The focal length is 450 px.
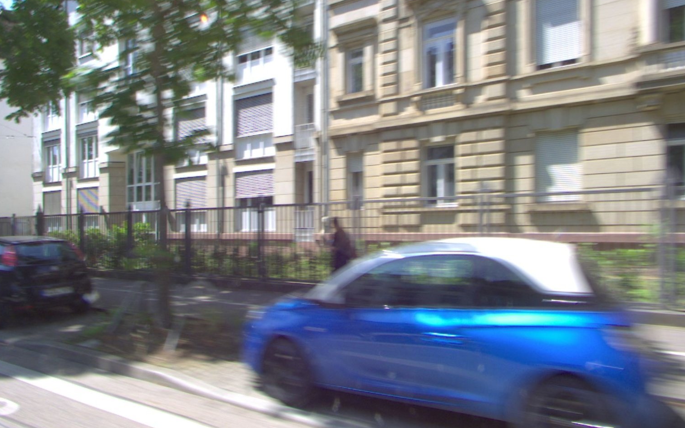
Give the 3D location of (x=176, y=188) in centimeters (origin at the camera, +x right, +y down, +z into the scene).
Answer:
(-779, -117, 2045)

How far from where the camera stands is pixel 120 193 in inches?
910

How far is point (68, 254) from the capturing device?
796 centimetres

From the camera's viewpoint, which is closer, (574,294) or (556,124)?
(574,294)

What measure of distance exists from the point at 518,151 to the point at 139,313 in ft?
36.0

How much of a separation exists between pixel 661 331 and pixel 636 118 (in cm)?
751

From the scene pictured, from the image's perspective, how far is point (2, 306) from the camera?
22.7ft

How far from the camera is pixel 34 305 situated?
721cm

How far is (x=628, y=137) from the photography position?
12.1m

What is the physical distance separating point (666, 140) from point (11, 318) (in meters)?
15.2

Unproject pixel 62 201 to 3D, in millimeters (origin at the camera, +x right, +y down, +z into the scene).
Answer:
(-16596, -700, 25449)

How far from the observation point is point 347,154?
638 inches

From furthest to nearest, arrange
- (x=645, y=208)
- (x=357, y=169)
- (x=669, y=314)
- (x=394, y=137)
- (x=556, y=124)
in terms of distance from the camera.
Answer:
(x=357, y=169) > (x=394, y=137) > (x=556, y=124) > (x=645, y=208) > (x=669, y=314)

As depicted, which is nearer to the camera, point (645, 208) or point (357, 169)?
point (645, 208)

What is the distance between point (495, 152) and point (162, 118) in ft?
33.4

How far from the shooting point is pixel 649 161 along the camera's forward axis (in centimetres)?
1186

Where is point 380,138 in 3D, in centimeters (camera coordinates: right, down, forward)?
(129, -248, 1550)

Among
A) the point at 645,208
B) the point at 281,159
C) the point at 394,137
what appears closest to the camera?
the point at 645,208

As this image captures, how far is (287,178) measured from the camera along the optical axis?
57.0 ft

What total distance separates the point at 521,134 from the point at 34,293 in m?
12.5

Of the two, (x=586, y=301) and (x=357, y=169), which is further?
(x=357, y=169)

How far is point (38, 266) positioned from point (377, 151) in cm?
1084

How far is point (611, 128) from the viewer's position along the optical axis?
40.4ft
